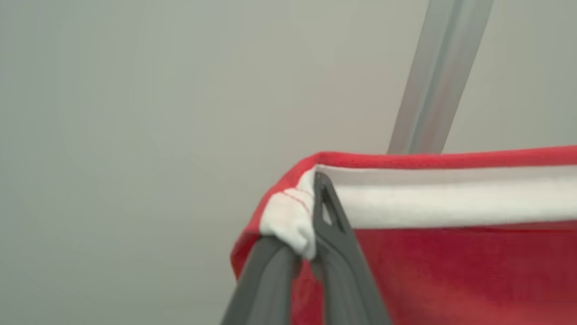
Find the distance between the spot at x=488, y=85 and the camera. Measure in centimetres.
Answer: about 34.1 cm
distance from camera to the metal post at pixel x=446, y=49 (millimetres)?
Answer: about 311 mm
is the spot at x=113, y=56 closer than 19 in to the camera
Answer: yes
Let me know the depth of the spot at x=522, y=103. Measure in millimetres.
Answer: about 362 mm
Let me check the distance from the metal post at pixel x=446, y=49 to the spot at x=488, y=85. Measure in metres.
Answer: about 0.073 m
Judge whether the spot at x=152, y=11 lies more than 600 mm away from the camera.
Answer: no
